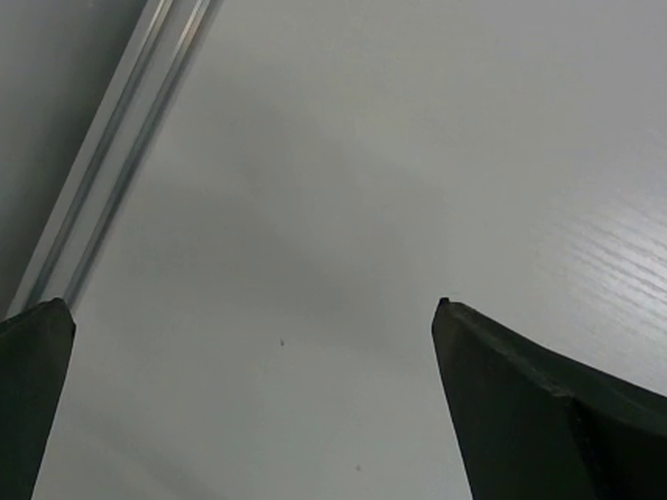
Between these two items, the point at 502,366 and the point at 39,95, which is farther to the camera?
the point at 39,95

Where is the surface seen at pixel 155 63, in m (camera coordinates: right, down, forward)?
(-0.097, -0.102, 0.323)

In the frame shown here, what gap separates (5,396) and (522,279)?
0.722 ft

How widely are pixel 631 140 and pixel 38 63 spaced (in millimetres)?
322

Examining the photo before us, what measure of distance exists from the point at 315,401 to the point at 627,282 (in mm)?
148

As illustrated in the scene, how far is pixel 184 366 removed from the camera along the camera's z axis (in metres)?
0.315

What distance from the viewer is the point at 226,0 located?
29.6cm

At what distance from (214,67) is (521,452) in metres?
0.252

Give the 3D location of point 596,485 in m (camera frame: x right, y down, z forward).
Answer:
(0.032, 0.029, 0.077)

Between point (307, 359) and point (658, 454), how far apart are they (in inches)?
9.47

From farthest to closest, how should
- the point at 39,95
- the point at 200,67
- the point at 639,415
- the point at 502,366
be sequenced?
the point at 39,95
the point at 200,67
the point at 502,366
the point at 639,415

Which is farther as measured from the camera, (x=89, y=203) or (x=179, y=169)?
(x=89, y=203)

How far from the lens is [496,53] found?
0.271 m

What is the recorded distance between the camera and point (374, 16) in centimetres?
28.2

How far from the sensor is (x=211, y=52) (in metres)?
0.300

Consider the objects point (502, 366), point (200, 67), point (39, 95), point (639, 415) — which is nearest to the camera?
point (639, 415)

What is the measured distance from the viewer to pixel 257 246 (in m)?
0.301

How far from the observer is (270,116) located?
29.5cm

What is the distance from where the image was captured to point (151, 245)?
0.314 meters

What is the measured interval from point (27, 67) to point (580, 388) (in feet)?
1.181

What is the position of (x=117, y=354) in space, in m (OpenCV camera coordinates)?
(-0.117, 0.057, 0.323)

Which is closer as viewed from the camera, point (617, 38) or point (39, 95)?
point (617, 38)

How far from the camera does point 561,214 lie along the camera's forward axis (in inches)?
10.63
